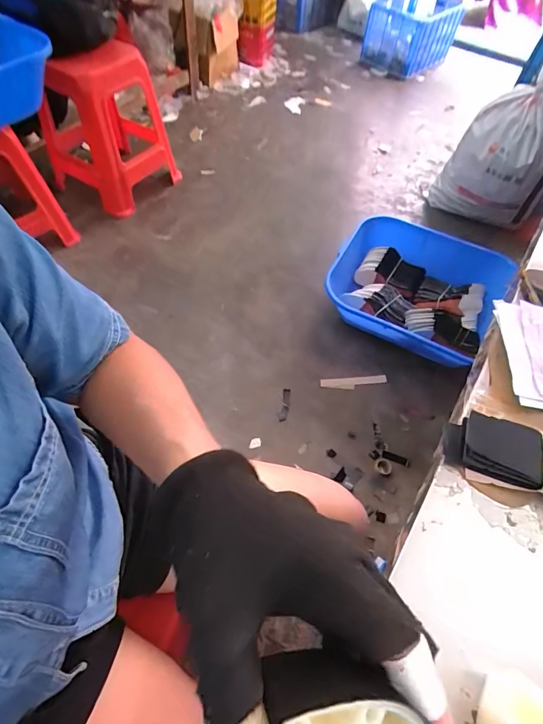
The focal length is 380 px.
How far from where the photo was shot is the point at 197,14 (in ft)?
6.205

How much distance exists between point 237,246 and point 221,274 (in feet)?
0.475

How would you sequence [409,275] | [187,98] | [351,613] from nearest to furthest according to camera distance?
1. [351,613]
2. [409,275]
3. [187,98]

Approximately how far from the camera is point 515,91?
1.342 metres

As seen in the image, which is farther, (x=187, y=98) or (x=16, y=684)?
(x=187, y=98)

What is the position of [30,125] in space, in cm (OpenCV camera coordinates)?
(-100.3, -98.7, 159.5)

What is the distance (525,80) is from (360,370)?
1232 millimetres

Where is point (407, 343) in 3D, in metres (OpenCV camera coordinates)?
(0.436, -0.061, 1.219)

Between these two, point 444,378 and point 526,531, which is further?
point 444,378

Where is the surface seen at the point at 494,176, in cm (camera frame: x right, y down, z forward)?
(84.5, -70.6, 144.6)

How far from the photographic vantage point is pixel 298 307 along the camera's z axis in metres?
1.359

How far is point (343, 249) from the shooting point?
1.348 m

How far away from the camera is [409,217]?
5.869 ft

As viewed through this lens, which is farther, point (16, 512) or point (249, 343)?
point (249, 343)

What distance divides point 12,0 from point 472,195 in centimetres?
165.1

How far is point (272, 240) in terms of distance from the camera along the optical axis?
5.397ft

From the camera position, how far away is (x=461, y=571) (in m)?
0.310

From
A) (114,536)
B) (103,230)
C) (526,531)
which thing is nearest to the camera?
(526,531)

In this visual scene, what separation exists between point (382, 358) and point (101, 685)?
1.122 m

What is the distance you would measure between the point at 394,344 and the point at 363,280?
0.294 m

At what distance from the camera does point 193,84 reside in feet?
6.858

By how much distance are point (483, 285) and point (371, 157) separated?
39.37 inches

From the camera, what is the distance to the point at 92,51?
1.109m
